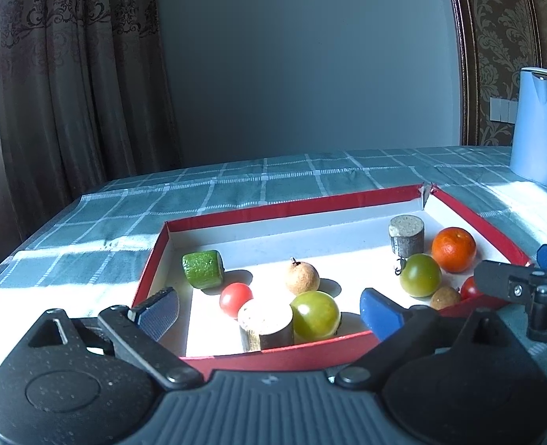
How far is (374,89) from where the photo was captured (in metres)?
1.018

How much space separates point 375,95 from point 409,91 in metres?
0.136

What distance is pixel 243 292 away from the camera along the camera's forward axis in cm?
21.1

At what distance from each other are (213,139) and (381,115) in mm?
731

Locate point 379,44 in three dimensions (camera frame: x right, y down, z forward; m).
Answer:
(0.409, -0.681, 0.929)

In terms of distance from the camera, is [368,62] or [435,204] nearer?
[435,204]

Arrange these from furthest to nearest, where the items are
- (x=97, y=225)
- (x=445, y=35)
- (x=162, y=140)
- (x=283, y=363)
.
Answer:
(x=162, y=140) → (x=445, y=35) → (x=97, y=225) → (x=283, y=363)

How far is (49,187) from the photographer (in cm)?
70.7

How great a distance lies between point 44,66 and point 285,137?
0.963m

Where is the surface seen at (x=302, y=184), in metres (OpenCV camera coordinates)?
(0.048, -0.062, 0.477)

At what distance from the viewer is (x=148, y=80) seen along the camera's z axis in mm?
1107

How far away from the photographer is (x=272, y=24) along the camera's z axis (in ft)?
3.270

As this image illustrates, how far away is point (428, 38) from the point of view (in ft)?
2.800

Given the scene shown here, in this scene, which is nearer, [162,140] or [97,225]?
[97,225]

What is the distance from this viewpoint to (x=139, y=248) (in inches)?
12.99

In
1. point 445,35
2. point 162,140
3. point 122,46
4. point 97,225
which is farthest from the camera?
point 162,140

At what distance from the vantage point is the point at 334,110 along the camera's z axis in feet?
3.610

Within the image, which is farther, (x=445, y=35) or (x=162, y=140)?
(x=162, y=140)

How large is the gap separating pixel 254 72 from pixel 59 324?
1.218 meters

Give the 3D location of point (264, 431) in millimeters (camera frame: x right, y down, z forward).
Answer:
(-1, 39, 45)

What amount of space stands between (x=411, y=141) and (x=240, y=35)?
2.705 ft

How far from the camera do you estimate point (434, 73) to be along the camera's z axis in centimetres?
90.7

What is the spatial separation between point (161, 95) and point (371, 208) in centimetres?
118.8
